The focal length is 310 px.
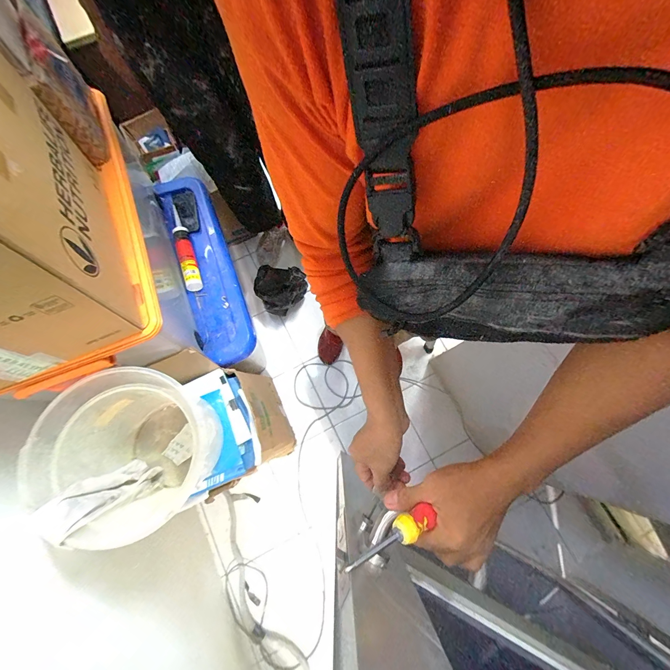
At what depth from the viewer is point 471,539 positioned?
31.5cm

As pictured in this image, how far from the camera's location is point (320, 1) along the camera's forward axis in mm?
151

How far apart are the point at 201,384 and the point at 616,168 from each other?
0.862 meters

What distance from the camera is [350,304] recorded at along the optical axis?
376mm

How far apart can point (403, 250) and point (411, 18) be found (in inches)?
4.90

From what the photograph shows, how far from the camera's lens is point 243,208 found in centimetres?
120.4

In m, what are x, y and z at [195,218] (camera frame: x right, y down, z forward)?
(-0.456, -0.383, 1.005)

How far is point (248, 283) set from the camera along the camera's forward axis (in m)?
1.420

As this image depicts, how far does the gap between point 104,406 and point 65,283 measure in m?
0.300

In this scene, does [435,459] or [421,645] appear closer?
[421,645]

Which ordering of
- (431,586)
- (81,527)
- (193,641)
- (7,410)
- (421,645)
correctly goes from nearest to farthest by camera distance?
1. (421,645)
2. (431,586)
3. (81,527)
4. (7,410)
5. (193,641)

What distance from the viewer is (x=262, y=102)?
217 mm

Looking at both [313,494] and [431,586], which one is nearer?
[431,586]

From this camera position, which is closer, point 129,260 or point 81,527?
point 81,527

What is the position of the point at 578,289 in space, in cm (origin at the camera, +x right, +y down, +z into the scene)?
(16.7, -3.1, 21.1)

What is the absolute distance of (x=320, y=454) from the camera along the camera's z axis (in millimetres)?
1251

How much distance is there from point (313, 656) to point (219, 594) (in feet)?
1.256

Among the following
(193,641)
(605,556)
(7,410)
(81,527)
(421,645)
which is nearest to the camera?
(421,645)

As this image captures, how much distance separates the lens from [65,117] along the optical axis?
57.6 centimetres

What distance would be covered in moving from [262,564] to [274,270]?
3.702 ft

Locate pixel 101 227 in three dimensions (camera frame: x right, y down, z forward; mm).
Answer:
(-427, -196, 562)

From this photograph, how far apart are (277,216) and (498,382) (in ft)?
3.827

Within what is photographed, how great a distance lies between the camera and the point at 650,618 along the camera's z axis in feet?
2.990
